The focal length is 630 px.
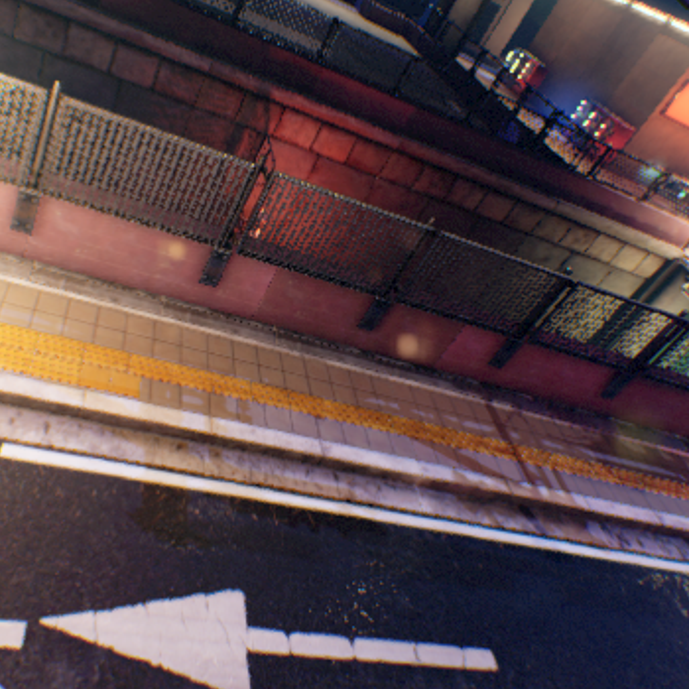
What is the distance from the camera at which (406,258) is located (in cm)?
820

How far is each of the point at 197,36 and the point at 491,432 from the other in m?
12.6

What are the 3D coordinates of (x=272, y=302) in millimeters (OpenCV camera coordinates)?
(-1006, -599, 8444)

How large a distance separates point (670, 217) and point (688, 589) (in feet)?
56.3

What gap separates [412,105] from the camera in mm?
18349

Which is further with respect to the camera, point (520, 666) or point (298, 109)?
point (298, 109)

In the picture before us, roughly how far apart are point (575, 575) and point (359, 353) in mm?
3861

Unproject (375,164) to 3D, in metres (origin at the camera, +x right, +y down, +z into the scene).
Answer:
(0.86, -5.56, 19.04)

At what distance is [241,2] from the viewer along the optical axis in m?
15.3

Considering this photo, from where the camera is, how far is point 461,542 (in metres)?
7.84

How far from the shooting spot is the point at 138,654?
505 cm

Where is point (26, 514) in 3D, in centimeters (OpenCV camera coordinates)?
(-278, 146, 534)

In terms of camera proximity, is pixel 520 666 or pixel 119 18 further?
pixel 119 18

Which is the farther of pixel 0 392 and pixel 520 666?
pixel 520 666

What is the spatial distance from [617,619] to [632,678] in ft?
2.32

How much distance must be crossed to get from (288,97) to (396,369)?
1062 cm

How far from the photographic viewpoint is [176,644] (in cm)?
526

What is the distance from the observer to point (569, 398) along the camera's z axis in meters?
11.1

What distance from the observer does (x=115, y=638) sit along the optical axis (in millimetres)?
5034

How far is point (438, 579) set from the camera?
723 centimetres

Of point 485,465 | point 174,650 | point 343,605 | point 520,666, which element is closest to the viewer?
point 174,650

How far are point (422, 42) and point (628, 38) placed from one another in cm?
988

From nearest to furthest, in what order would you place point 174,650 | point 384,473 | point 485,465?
point 174,650 → point 384,473 → point 485,465
